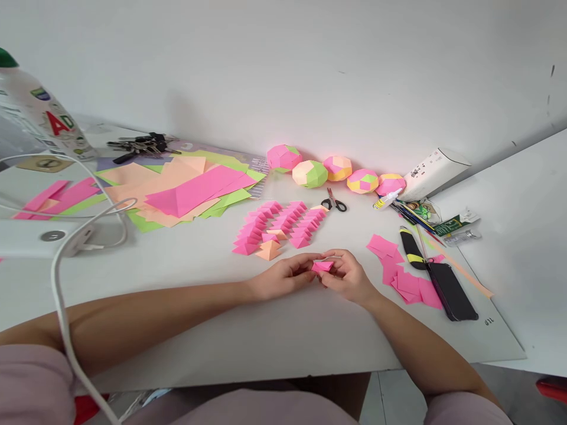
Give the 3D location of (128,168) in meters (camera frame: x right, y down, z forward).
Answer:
(-0.313, -0.121, 0.458)

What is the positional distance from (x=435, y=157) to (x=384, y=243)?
0.34 m

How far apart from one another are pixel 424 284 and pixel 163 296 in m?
0.47

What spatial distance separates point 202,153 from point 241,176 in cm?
14.0

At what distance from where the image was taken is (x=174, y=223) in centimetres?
39.5

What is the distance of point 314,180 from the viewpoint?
46.9 cm

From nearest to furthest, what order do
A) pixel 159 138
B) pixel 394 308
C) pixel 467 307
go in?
pixel 394 308, pixel 467 307, pixel 159 138

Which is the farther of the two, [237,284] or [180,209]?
[180,209]

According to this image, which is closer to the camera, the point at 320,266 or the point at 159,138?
the point at 320,266

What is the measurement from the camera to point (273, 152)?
509 mm

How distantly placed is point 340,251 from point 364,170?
358mm

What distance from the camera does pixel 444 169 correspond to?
17.03 inches

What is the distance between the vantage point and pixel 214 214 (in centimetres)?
41.7

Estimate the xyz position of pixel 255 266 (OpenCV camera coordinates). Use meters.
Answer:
(-0.047, 0.128, 0.350)

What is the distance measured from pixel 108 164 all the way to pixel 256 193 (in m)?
0.29

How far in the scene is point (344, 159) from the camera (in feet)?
1.63

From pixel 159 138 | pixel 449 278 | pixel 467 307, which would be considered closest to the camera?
pixel 467 307

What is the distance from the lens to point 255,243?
0.37 meters

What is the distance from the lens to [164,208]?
1.336ft

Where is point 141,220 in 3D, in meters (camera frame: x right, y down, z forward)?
(-0.246, 0.019, 0.389)

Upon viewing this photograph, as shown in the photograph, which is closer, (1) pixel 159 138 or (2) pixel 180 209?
(2) pixel 180 209

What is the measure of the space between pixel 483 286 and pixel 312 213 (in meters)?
0.49

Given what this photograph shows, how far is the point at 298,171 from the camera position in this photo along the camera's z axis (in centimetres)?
48.3
